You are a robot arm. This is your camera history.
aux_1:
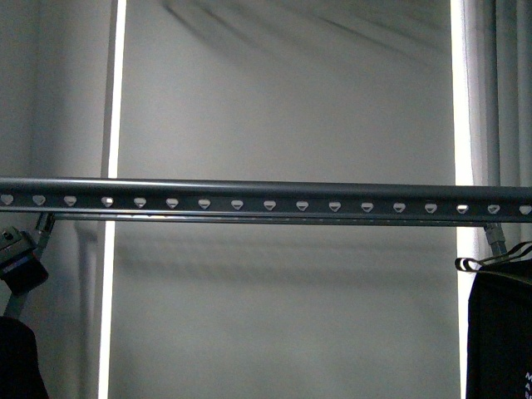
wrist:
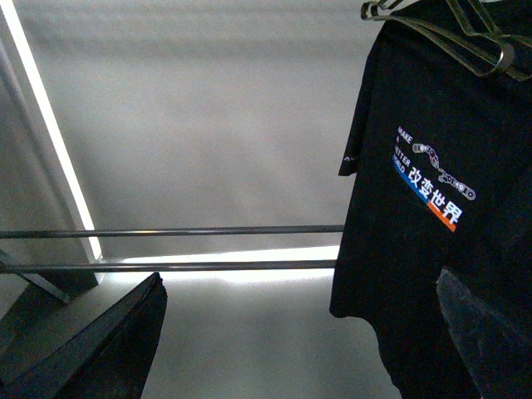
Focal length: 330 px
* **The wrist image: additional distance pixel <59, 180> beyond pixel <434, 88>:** 102.0 centimeters
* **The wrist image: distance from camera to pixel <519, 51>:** 31.1 centimeters
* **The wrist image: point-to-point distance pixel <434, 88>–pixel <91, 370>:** 56.1 centimeters
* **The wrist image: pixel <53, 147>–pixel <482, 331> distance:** 173.6 centimeters
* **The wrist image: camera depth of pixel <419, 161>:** 56.4 centimeters
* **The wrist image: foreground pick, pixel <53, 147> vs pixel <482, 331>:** pixel <482, 331>
